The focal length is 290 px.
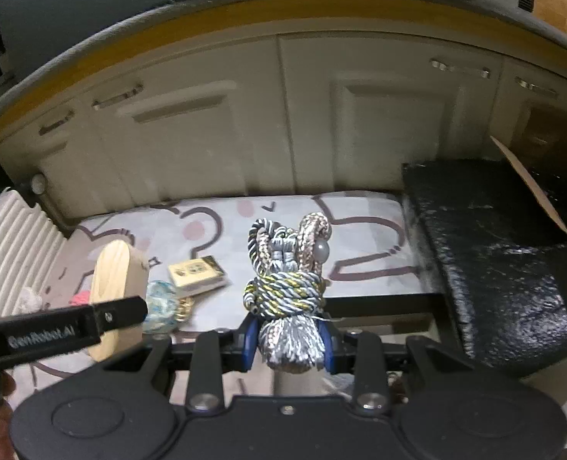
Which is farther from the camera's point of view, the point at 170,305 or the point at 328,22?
the point at 170,305

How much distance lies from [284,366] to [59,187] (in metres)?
0.686

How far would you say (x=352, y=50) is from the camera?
32.3 centimetres

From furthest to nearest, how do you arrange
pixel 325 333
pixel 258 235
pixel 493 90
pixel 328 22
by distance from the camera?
pixel 493 90, pixel 328 22, pixel 258 235, pixel 325 333

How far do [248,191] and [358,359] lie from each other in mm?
477

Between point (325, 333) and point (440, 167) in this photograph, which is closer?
point (325, 333)

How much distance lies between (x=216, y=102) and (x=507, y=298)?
1.558 feet

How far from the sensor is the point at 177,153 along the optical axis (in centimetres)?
46.8

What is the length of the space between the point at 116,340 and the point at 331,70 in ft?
1.295

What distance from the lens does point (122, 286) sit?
162 mm

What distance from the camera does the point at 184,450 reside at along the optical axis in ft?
0.125

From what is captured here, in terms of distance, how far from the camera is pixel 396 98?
1.215 ft

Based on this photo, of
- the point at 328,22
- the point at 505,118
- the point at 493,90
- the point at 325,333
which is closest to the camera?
the point at 325,333

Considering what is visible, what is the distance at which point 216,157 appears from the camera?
0.473 m

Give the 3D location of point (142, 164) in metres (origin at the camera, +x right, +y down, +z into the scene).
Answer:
(-0.266, -0.127, 0.484)

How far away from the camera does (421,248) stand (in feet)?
1.195

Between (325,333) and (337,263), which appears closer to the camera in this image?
(325,333)

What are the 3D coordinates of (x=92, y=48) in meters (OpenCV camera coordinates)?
(-0.270, -0.262, 0.273)

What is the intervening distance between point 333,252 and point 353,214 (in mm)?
88

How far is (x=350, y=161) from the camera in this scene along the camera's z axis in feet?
1.530

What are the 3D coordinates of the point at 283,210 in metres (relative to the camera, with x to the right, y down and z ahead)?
(-0.001, -0.034, 0.495)

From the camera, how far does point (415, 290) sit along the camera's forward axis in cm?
36.5

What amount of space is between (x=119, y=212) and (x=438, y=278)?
61.8 centimetres
